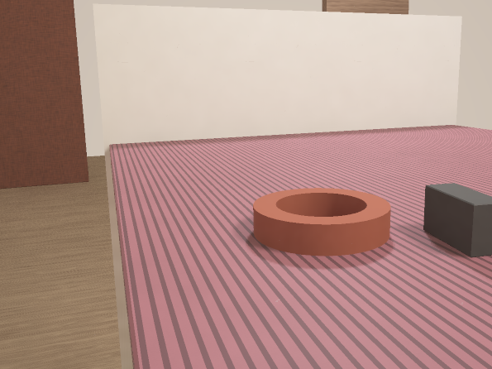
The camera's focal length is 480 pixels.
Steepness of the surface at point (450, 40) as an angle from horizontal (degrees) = 90
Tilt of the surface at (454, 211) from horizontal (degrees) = 90
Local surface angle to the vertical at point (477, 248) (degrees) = 0
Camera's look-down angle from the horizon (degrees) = 13
